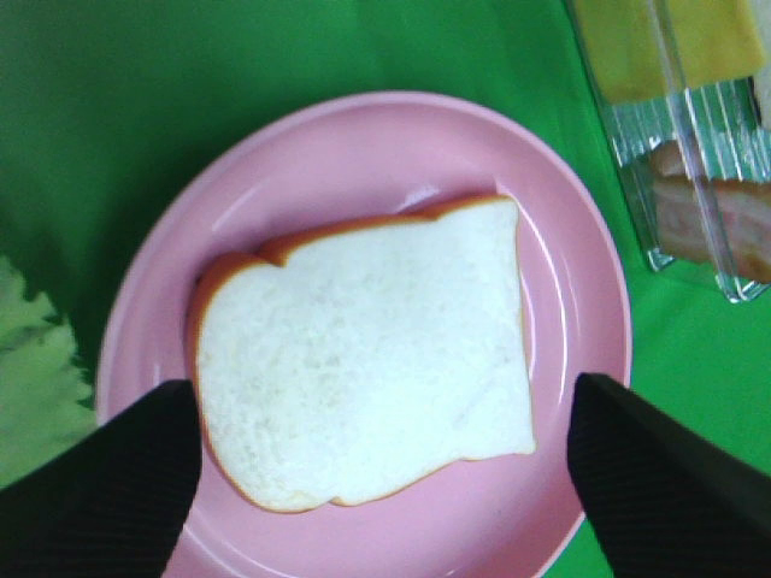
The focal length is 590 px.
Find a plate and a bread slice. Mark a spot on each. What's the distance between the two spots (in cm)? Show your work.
Plate: pixel (376, 153), depth ≈ 21.7 cm
Bread slice: pixel (357, 352), depth ≈ 20.8 cm
Offset across the image ≈ 7.2 cm
Depth offset = 21.7 - 20.8 = 0.9 cm
Distance = √(offset across the image² + depth offset²) = √(7.2² + 0.9²) = 7.3 cm
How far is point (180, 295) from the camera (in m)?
0.192
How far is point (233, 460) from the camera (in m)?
0.200
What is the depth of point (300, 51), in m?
0.218
